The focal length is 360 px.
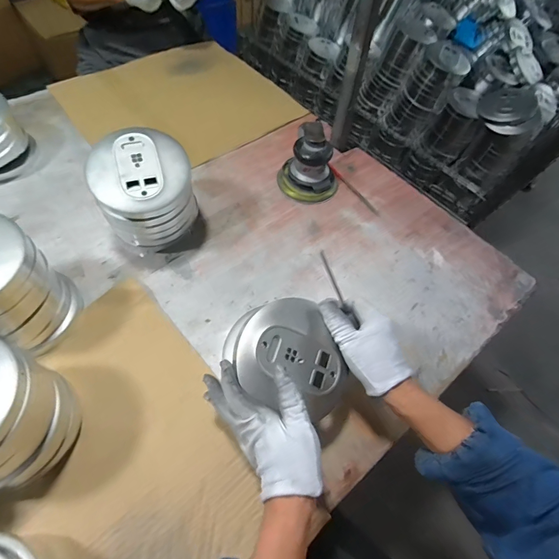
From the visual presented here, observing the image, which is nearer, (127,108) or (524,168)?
(127,108)

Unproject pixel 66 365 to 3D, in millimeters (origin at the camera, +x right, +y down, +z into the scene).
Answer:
(-279, 112, 472)

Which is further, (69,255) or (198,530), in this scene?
(69,255)

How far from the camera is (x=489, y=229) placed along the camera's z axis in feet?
5.061

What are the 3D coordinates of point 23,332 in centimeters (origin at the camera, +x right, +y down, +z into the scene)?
(-33.4, 6.9, 47.1)

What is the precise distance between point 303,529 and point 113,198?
425 mm

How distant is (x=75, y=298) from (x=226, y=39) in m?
1.847

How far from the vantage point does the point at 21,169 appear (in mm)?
670

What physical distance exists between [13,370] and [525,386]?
1720 mm

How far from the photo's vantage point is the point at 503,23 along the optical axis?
3.427 ft

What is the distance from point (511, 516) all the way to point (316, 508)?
7.61 inches

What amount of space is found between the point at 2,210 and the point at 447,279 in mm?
751

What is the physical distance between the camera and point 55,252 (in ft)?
1.852

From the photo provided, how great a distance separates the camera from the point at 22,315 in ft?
1.467

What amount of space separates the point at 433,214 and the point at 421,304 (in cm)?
21.6

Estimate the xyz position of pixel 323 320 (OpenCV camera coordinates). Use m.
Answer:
(0.050, 0.046, 0.410)

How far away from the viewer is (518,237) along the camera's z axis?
1501 millimetres

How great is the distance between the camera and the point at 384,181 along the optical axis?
0.725 metres

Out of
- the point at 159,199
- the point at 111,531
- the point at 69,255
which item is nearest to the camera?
the point at 111,531

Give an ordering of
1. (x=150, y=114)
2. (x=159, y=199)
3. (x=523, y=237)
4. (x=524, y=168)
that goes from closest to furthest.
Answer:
(x=159, y=199) → (x=150, y=114) → (x=524, y=168) → (x=523, y=237)

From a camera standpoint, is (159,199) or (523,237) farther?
(523,237)

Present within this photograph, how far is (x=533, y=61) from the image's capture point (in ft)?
3.336

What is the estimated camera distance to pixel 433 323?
551 mm
